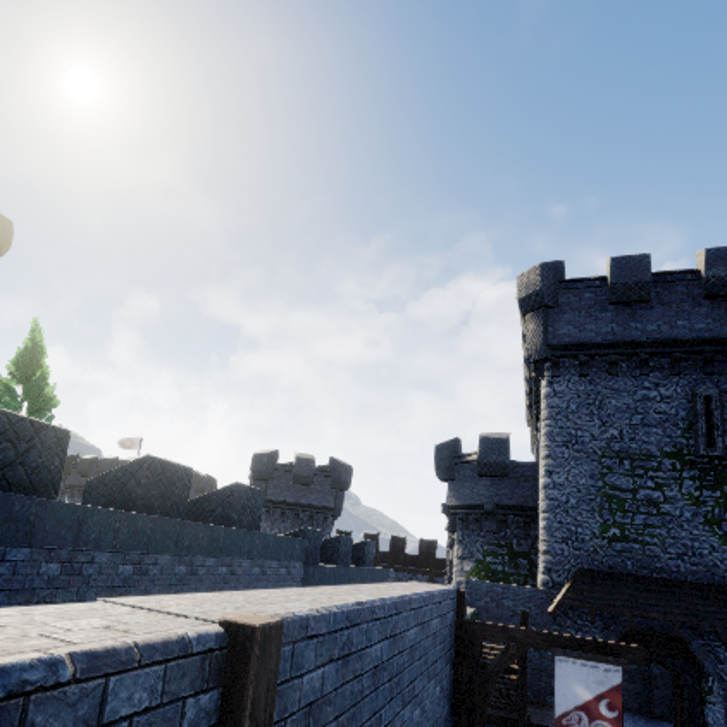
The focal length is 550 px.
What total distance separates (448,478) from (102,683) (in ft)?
91.6

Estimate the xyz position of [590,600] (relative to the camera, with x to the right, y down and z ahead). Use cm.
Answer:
(767, 825, 1930)

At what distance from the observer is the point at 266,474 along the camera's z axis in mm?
36071

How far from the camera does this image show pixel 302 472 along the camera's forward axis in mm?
36726

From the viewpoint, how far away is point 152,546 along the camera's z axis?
7538 mm

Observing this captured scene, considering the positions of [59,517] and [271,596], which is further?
[59,517]

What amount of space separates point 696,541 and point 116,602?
21.5 meters

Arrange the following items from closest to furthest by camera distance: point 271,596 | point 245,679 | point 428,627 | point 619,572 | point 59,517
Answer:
1. point 245,679
2. point 271,596
3. point 59,517
4. point 428,627
5. point 619,572

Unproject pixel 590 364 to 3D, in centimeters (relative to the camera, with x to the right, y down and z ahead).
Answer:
(863, 21, 2284)

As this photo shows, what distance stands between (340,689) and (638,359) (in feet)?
68.6

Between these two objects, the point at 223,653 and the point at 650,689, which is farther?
the point at 650,689

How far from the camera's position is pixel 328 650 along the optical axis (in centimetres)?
428

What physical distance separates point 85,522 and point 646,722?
2466 centimetres

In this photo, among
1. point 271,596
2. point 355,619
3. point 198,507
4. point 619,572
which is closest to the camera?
point 271,596

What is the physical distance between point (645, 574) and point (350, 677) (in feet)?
60.5

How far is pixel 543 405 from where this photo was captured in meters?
23.1

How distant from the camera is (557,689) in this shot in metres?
10.4

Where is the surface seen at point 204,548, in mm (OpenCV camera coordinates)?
(-2717, 3162, 8815)

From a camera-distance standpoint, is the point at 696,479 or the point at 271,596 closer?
the point at 271,596

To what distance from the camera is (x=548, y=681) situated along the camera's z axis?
19.2 meters

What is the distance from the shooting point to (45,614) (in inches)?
96.1

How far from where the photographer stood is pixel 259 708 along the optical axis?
2.69 meters

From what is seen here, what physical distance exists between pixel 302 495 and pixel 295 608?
3384 centimetres
